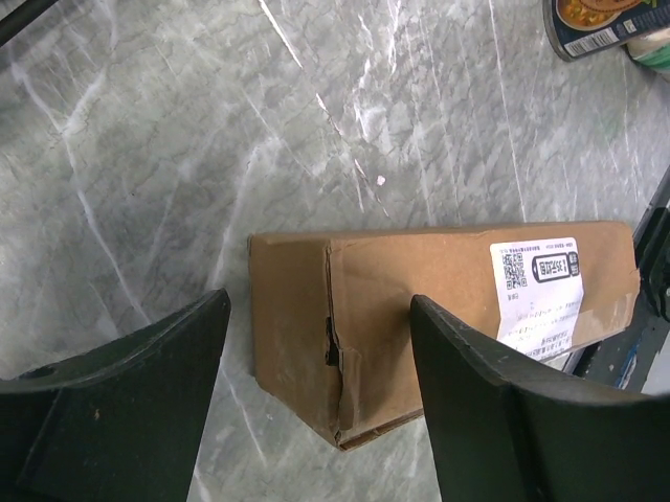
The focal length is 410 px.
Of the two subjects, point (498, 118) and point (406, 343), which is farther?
point (498, 118)

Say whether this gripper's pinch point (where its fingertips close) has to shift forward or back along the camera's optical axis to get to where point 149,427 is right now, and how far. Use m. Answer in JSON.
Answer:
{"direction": "back", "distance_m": 0.062}

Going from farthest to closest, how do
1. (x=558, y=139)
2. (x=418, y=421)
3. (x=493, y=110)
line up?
(x=558, y=139)
(x=493, y=110)
(x=418, y=421)

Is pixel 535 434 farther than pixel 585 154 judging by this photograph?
No

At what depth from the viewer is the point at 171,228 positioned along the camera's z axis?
175 millimetres

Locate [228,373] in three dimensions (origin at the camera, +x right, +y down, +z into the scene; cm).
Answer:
(-4.9, 5.6, 19.1)

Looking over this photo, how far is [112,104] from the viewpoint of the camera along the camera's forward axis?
161 millimetres

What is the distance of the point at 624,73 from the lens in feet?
1.41

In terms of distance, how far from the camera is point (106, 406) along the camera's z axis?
0.07 meters

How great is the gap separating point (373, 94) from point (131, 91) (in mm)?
130

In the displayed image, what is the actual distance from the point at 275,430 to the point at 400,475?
0.10 meters

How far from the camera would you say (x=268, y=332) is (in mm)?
180

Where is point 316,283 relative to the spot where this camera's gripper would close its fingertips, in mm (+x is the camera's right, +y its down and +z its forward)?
(0, -7, -7)

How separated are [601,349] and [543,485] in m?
0.43

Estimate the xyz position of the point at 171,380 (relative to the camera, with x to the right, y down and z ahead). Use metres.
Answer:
(-0.039, 0.031, 0.099)

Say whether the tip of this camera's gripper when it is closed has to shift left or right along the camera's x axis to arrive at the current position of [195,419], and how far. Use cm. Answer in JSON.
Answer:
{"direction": "left", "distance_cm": 3.4}

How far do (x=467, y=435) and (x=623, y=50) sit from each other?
1.667 ft

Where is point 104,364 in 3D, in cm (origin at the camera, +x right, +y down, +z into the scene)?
(-4.6, 2.2, 8.1)

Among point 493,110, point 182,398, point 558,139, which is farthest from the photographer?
point 558,139

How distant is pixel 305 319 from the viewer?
0.15m

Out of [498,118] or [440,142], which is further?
[498,118]

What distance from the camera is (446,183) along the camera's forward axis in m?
0.27

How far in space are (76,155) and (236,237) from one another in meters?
0.07

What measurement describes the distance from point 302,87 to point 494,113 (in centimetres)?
16.6

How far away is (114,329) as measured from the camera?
0.537 ft

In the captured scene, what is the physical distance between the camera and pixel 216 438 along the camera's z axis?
188 mm

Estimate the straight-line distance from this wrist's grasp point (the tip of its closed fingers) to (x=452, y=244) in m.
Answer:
0.06
